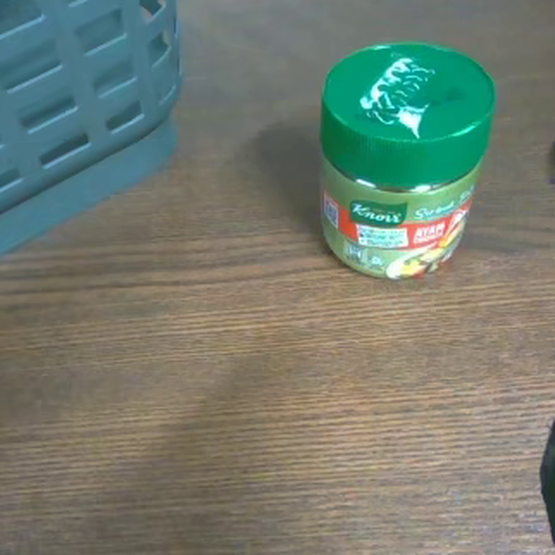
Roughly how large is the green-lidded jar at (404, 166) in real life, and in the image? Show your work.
Physical size ≈ 10.2 cm
Edges: (397, 278), (412, 44)
Size in pixels = √((412 − 397)² + (278 − 44)²) = 234 px
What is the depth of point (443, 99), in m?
0.21
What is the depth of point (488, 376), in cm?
22.7
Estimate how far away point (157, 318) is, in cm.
26.3
